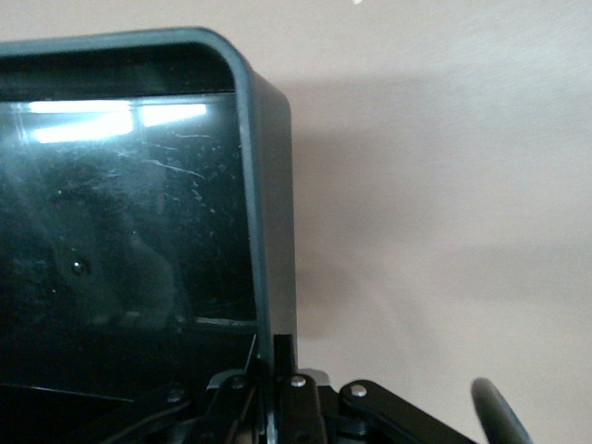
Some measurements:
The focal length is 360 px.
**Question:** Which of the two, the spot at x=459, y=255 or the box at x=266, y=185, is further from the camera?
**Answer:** The spot at x=459, y=255

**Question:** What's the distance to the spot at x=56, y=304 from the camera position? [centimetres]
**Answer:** Approximately 23.8 cm

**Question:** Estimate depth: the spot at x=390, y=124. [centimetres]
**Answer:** Approximately 21.4 cm

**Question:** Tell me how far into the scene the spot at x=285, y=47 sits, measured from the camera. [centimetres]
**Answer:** Approximately 21.5 cm

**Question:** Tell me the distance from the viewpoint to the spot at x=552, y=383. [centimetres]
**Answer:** Approximately 23.6 cm

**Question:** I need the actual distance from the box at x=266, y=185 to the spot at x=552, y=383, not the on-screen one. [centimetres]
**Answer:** Approximately 25.0 cm

